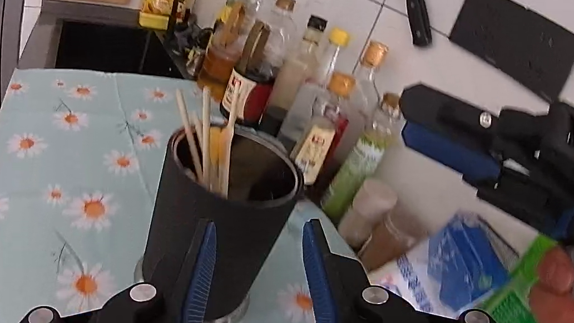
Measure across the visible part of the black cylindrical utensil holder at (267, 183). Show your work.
Real span ≈ 9.7 cm
Edge pixels: (158, 186), (271, 248)
Span in pixels = √((271 - 158)² + (248 - 186)²) = 129 px
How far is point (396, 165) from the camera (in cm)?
48.3
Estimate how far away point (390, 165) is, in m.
0.491
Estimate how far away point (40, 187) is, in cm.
35.7
